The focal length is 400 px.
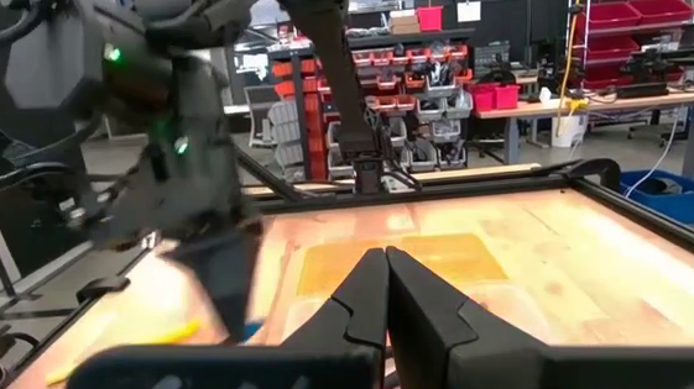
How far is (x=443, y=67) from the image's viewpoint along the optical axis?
7.129ft

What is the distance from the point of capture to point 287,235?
24.68 inches

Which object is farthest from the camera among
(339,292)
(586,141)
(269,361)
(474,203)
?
(586,141)

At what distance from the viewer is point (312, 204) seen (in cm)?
72.5

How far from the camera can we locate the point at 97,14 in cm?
20.9

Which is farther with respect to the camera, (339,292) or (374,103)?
(374,103)

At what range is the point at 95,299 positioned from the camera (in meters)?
0.492

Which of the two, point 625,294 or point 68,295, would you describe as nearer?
point 625,294

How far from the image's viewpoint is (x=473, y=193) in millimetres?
718

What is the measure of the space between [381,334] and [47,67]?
233 mm

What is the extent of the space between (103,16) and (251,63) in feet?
14.282

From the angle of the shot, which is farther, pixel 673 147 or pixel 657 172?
pixel 673 147

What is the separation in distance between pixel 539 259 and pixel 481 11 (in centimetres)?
392.2

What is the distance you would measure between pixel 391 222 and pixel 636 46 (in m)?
3.789

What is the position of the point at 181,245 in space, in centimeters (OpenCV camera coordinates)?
(-10.5, 3.2, 25.2)

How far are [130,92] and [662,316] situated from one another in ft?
1.542

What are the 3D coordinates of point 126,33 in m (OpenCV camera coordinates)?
(-0.125, -0.091, 0.225)

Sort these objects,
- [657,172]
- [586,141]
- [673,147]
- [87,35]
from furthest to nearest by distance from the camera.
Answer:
[586,141] > [673,147] > [657,172] > [87,35]

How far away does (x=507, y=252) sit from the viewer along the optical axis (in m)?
0.509

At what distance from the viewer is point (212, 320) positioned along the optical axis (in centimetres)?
42.6

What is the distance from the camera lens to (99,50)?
0.208 metres

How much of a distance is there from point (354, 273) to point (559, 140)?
3862 mm

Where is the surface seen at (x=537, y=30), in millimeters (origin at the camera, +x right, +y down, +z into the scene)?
(1790, -1545, 3759)
